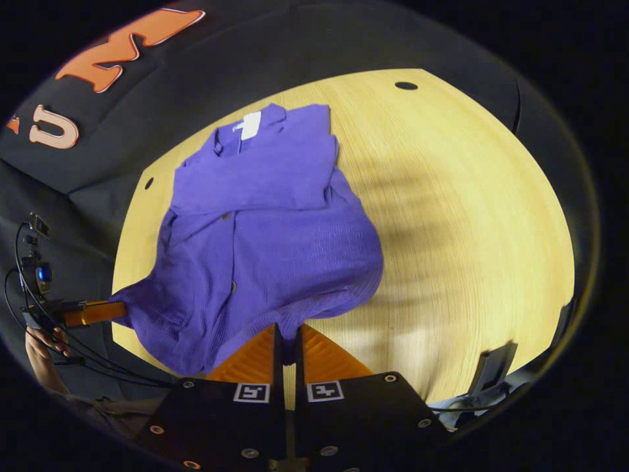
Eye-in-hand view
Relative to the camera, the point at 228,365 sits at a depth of 8.1 cm.
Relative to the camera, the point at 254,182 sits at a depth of 31.1 cm.
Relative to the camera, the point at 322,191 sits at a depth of 25.8 cm.
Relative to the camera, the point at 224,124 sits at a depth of 49.5 cm.
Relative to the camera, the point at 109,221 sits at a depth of 71.3 cm.
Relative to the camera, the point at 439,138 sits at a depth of 25.6 cm.
